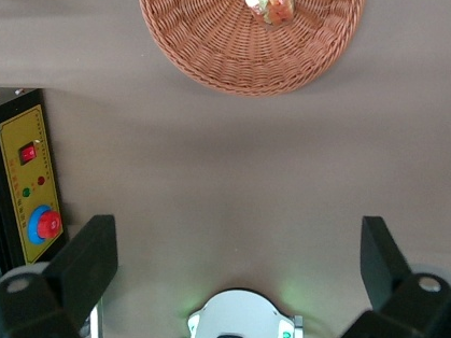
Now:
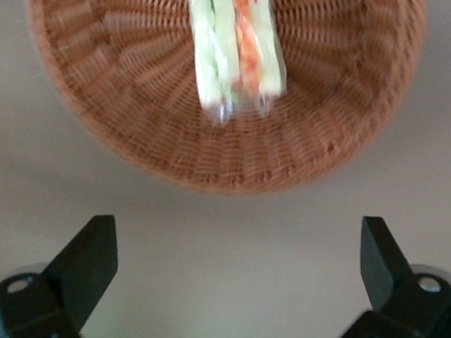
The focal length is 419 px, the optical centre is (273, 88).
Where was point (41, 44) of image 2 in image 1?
[150, 20]
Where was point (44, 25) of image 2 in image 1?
[150, 8]
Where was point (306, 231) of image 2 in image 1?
[337, 124]
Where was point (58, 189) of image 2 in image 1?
[165, 135]
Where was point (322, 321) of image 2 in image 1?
[367, 198]
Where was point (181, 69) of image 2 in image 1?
[231, 24]
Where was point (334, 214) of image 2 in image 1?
[352, 105]
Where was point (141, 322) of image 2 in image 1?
[237, 233]
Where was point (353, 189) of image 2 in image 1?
[360, 83]
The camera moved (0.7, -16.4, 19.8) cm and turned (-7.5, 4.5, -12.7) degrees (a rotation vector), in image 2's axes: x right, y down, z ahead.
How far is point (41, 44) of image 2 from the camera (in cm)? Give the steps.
In image 1: (150, 20)
Lens distortion: small
With the camera's turn undone = (150, 20) rotated by (7.5, -4.5, 12.7) degrees = (134, -71)
Parallax in y = -71 - 44 = -115 px
Pixels from centre = -71 - 88 = -159 px
Depth = (focal length * move down - pixels from centre * move ahead) / parallax = (419 * (-16.4) - (-159) * 19.8) / (-115) = (-6871.6 - (-3148.2)) / (-115) = -3723.4 / (-115) = 32.4 cm
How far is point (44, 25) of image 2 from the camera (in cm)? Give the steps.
In image 1: (150, 8)
Lens distortion: small
With the camera's turn undone = (150, 8) rotated by (7.5, -4.5, 12.7) degrees = (136, -84)
Parallax in y = -84 - 25 = -109 px
Pixels from centre = -84 - 88 = -172 px
Depth = (focal length * move down - pixels from centre * move ahead) / parallax = (419 * (-16.4) - (-172) * 19.8) / (-109) = (-6871.6 - (-3405.6)) / (-109) = -3466 / (-109) = 31.8 cm
